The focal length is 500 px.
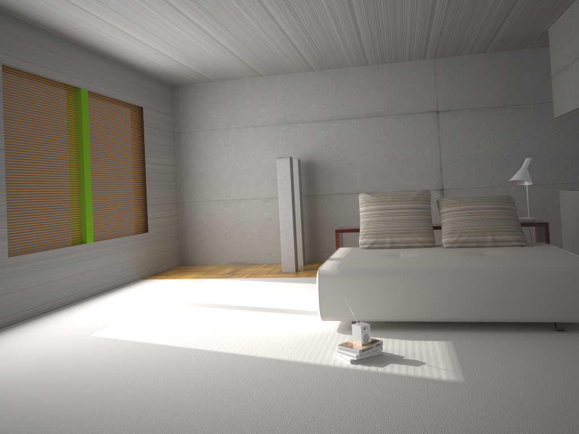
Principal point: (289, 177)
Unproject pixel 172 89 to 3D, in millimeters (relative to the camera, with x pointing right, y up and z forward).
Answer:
(-2057, 1544, 8763)

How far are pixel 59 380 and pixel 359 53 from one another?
18.7 ft

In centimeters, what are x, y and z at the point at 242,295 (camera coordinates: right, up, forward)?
(-55, -138, 581)

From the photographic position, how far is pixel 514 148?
7550 mm

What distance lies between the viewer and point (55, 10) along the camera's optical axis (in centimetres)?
510

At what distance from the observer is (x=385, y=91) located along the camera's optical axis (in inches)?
314

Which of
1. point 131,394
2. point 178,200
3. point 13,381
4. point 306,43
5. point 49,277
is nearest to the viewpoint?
point 131,394

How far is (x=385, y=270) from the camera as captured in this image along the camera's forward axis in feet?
13.3

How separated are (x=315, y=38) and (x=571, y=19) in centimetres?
300

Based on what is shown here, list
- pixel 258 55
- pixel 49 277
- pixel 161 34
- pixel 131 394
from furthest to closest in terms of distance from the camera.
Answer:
pixel 258 55, pixel 161 34, pixel 49 277, pixel 131 394

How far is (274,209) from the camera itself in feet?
27.4

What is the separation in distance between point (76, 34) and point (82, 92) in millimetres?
741

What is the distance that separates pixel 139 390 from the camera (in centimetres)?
306

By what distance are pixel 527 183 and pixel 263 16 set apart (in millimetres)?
3479

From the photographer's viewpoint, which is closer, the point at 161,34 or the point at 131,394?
the point at 131,394

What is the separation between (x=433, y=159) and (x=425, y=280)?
4172mm

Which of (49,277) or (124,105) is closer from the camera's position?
(49,277)

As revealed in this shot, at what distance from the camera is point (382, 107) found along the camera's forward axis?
26.2 ft

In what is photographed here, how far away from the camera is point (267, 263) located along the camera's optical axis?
8.35 meters

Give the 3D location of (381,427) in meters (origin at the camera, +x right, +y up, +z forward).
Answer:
(0.45, -1.22, 2.43)

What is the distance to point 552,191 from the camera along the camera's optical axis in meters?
7.42

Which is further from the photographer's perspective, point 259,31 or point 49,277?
point 259,31

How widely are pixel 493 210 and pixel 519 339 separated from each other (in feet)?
5.73
